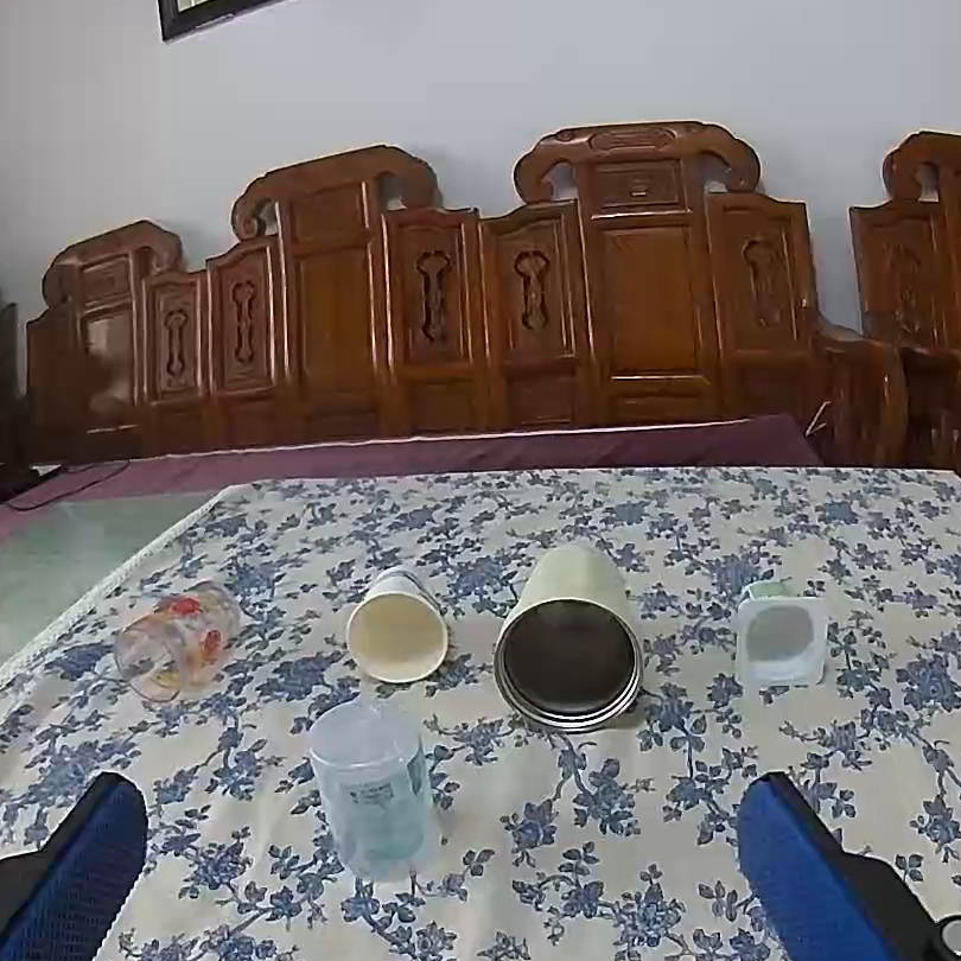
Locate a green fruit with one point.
I'd need a view that shows the green fruit, and this one doesn't.
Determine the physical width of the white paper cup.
It measures about 0.073 metres.
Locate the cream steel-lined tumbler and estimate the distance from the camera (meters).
572,637, 0.446 metres
